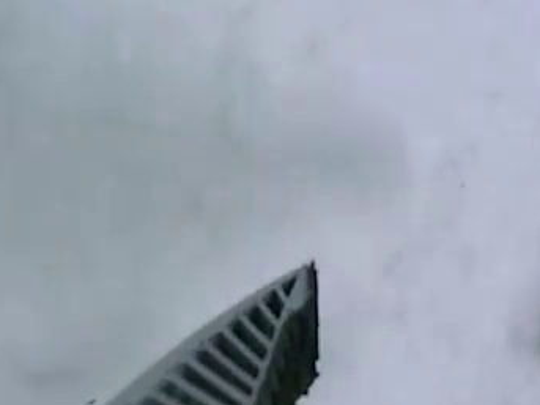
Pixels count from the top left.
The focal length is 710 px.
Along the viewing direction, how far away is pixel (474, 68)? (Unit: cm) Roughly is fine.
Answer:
15 centimetres.
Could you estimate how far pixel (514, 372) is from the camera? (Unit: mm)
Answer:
157 millimetres.
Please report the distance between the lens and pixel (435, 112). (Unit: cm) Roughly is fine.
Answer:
15 centimetres.
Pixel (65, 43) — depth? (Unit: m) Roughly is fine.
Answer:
0.16 metres.
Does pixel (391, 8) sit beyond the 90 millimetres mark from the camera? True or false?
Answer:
True.
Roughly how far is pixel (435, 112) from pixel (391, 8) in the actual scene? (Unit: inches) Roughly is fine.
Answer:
1 inch.
